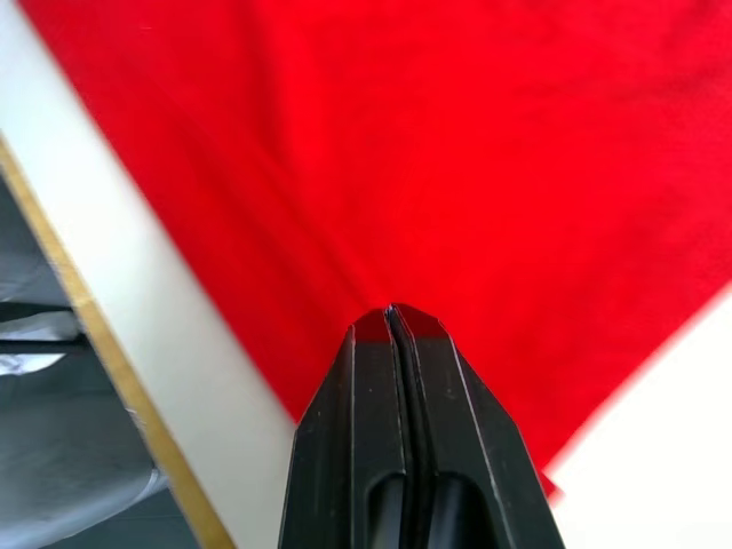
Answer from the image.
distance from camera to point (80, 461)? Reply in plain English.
The z-distance from the camera to point (80, 461) is 11.7 in.
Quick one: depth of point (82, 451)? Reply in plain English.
The picture puts point (82, 451) at a depth of 11.8 in.
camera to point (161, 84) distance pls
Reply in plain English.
Point (161, 84) has a depth from the camera of 7.8 in.
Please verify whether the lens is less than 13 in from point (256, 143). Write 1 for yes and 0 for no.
1
